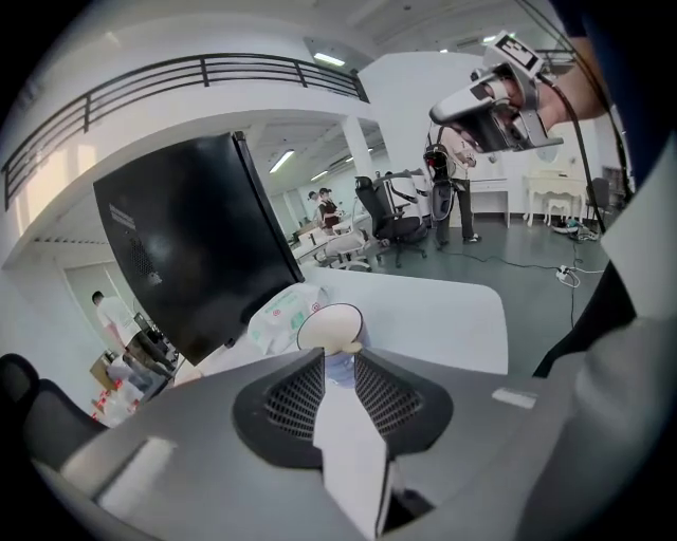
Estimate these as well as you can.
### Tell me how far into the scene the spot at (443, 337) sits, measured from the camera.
191 mm, roughly.

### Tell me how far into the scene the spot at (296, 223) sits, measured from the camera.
5161 mm, roughly.

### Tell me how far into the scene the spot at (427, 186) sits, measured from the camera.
2346 mm, roughly.

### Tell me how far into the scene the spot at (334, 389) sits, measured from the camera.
178 mm, roughly.

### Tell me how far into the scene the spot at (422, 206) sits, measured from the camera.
2354 mm, roughly.

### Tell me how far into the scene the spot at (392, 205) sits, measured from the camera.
2108 mm, roughly.

